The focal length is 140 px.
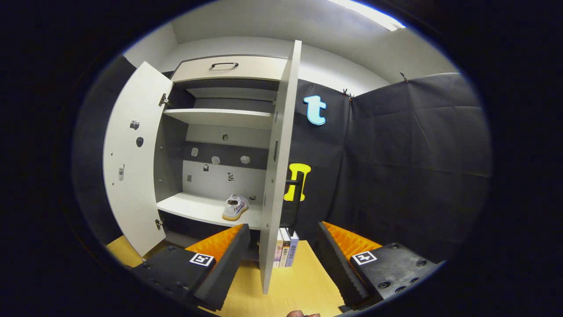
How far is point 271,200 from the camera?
0.746ft

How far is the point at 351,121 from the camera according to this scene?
104.9 cm

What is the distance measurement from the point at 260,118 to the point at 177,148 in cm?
47.4

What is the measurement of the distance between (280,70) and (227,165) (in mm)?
584

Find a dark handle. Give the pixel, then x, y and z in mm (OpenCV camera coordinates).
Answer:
(225, 63), at (-221, -429, 386)

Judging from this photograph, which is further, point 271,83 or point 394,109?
point 394,109

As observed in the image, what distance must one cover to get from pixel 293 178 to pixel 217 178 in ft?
1.747

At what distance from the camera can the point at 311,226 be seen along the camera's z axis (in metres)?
1.071

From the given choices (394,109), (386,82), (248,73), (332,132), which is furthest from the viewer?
(386,82)

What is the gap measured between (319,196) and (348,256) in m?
1.048

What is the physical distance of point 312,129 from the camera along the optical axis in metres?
1.024

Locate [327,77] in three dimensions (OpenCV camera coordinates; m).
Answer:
(0.429, -0.911, 1.071)

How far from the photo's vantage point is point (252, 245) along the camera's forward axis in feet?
1.809

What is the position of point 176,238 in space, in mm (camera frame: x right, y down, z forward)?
(-508, 415, 435)

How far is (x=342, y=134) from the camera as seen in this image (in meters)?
1.077

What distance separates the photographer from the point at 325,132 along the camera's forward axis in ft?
3.437

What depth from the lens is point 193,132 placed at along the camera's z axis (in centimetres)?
66.7

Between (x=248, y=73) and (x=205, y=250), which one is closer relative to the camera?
(x=205, y=250)
